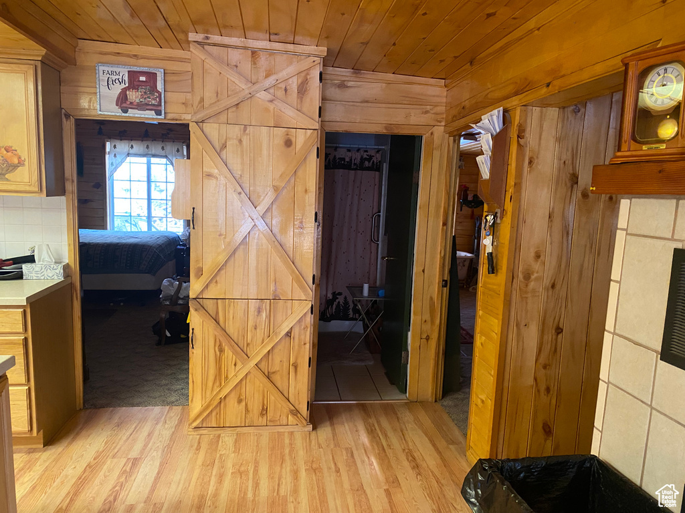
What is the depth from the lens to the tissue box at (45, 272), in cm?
282.0
